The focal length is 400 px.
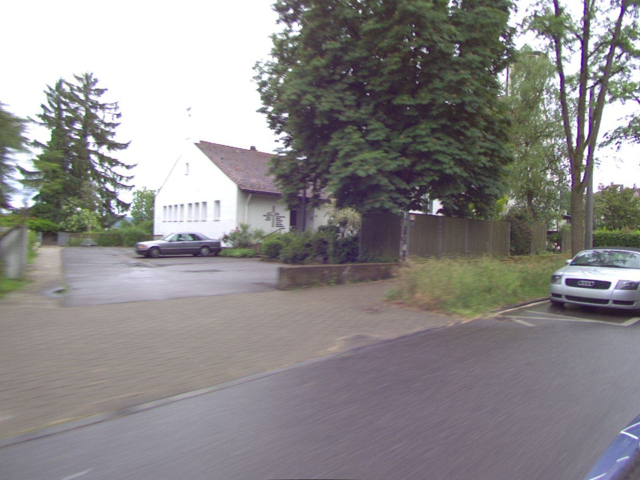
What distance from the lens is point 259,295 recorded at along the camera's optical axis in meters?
8.92

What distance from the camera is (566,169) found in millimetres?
24485

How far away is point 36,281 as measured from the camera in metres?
10.3

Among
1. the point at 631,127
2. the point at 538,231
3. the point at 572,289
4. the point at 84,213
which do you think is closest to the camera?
the point at 572,289

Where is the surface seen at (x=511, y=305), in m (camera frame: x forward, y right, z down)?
(8.57, 4.09, 1.36)

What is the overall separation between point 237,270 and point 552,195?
2170 cm

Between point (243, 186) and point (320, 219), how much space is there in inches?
274

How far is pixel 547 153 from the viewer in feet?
80.0

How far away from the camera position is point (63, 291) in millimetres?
8994

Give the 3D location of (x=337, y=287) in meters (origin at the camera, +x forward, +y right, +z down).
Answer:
(10.14, 0.45, 1.17)

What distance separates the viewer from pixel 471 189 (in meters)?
16.8

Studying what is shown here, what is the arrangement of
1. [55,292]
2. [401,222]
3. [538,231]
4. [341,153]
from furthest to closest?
1. [538,231]
2. [401,222]
3. [341,153]
4. [55,292]

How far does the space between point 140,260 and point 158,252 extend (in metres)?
2.06

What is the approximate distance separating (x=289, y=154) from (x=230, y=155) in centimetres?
1537

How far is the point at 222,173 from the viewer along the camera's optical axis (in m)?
25.9

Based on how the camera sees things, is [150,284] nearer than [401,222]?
Yes

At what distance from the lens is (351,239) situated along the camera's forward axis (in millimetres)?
15587

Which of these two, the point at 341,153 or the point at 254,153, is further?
the point at 254,153

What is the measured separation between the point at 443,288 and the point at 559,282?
256cm

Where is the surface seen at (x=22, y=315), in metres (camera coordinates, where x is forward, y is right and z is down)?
(6.20, -4.69, 1.14)

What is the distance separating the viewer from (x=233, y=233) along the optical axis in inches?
927

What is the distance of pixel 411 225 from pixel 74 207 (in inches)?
1502

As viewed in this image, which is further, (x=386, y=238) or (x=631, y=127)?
(x=631, y=127)
